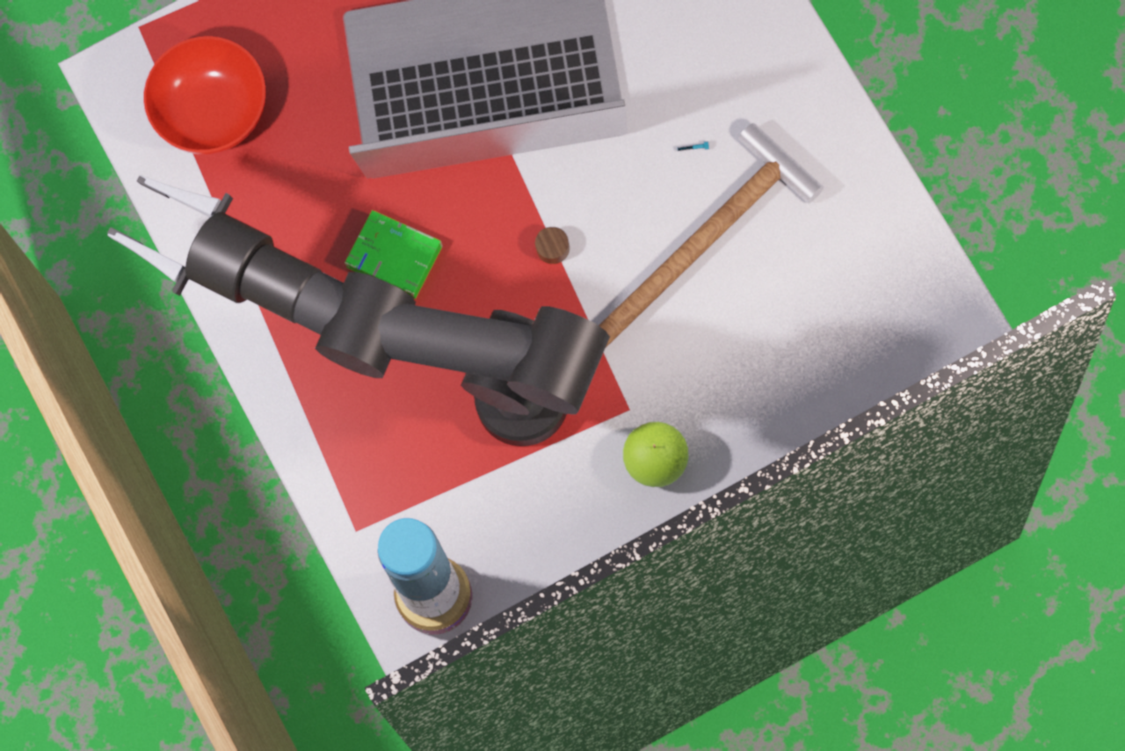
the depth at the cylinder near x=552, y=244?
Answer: It's 11.2 ft away.
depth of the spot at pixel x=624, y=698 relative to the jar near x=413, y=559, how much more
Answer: by 1.7 ft
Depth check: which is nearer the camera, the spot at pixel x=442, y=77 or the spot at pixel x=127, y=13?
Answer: The spot at pixel x=442, y=77.
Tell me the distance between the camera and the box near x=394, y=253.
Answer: I'd say 11.3 ft.
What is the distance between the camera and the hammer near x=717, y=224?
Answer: Maybe 11.2 ft.
